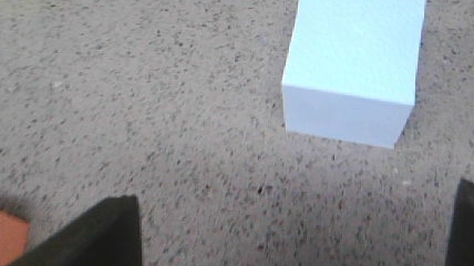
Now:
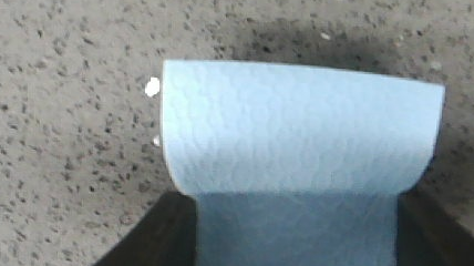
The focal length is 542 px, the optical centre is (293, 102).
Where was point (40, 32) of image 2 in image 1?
[204, 11]
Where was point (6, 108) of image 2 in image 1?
[179, 46]
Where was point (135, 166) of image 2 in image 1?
[248, 81]
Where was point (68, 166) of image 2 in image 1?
[209, 78]
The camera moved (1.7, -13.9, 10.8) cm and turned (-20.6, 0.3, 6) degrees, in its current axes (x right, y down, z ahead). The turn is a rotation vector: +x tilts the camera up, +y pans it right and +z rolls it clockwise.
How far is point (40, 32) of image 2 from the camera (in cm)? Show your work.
Match in image 1: (204, 11)
Lens distortion: small
Corrected for the turn = (204, 11) rotated by (20.6, -0.3, -6) degrees = (167, -200)
Disparity in y = -200 - 32 = -232 px
Pixels from centre = -200 - 102 = -302 px
Depth = (focal length * move down - pixels from centre * move ahead) / disparity = (542 * (-13.9) - (-302) * 10.8) / (-232) = (-7533.8 - (-3261.6)) / (-232) = -4272.2 / (-232) = 18.4 cm
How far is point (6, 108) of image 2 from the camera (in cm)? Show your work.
Match in image 1: (179, 46)
Lens distortion: small
Corrected for the turn = (179, 46) rotated by (20.6, -0.3, -6) degrees = (147, -153)
Disparity in y = -153 - 108 = -261 px
Pixels from centre = -153 - 102 = -255 px
Depth = (focal length * move down - pixels from centre * move ahead) / disparity = (542 * (-13.9) - (-255) * 10.8) / (-261) = (-7533.8 - (-2754)) / (-261) = -4779.8 / (-261) = 18.3 cm
